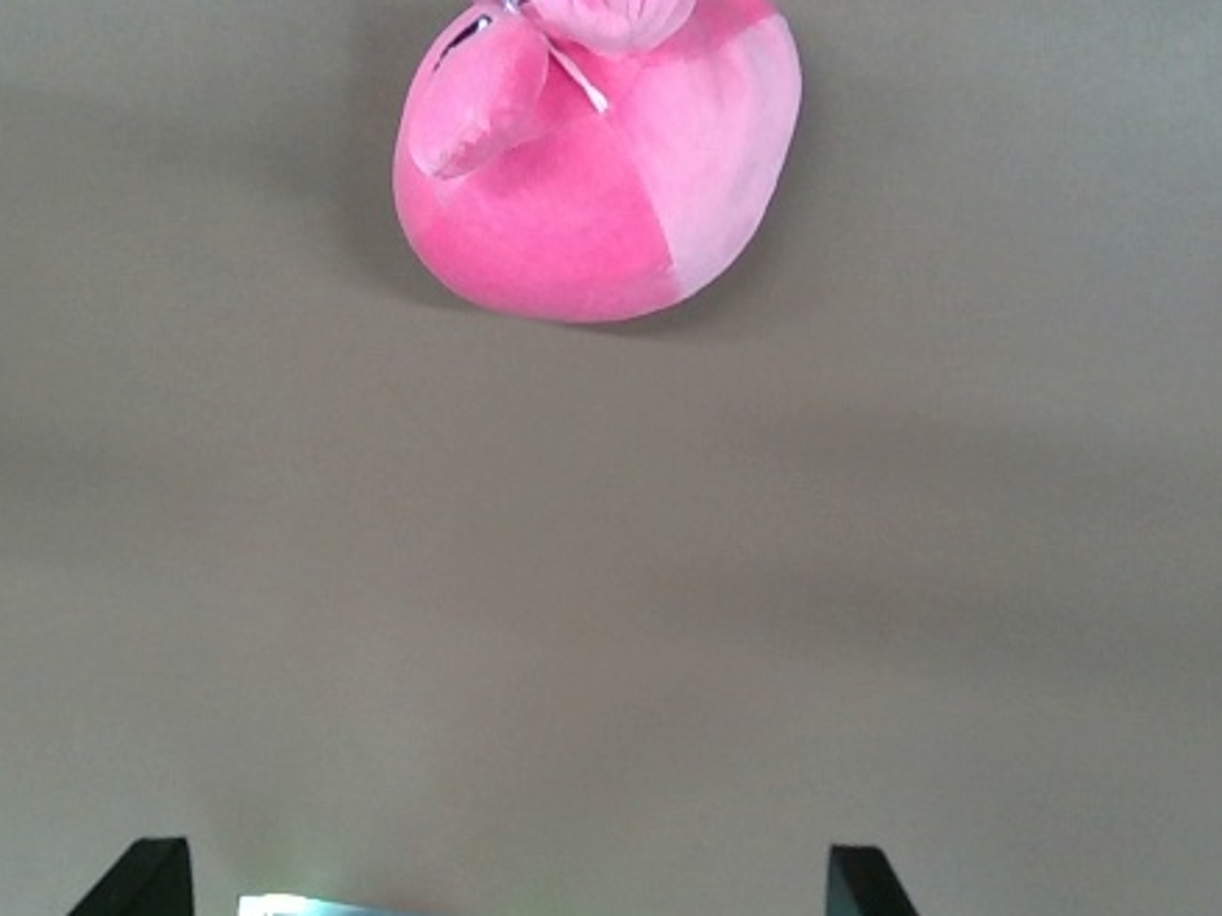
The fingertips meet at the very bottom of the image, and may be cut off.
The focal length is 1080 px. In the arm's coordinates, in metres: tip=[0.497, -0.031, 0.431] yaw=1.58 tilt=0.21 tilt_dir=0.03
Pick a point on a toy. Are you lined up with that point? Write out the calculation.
Toy: at (602, 115)
Spot straight below the gripper: (561, 332)
Gap right in the image ~ 0.019 m
Gap up in the image ~ 0.110 m
Image right, in the arm's axes = (cos(yaw), sin(yaw)) = (cos(1.58), sin(1.58)) = (-0.009, 1.000)
Image up, in the arm's axes = (-sin(yaw), cos(yaw)) = (-1.000, -0.009)
Move = gap right * image right + gap up * image up = 0.019 * (-0.009, 1.000) + 0.110 * (-1.000, -0.009) = (-0.110, 0.018) m
Goal = tip + move = (0.497, -0.031) + (-0.110, 0.018) = (0.387, -0.013) m
Length of the move = sqrt((-0.110)**2 + 0.018**2) = 0.111 m
Lined up (within 0.02 m)? 0.111 >= 0.02, so no
